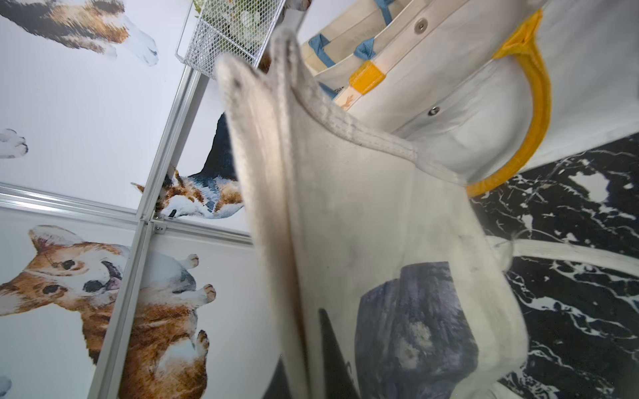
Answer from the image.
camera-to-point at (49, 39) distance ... 37.5 cm
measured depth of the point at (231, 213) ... 66.0 cm
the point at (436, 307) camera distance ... 22.1 cm
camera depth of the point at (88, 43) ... 39.5 cm
